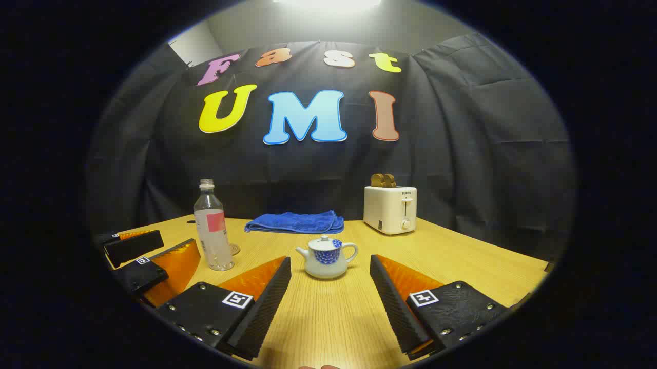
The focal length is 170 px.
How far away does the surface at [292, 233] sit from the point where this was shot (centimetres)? 50.9
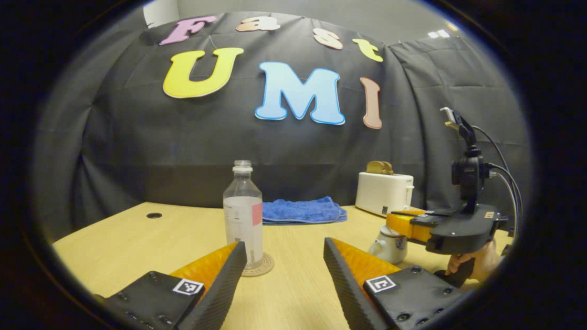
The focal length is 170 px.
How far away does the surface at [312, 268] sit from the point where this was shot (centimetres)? 23.0
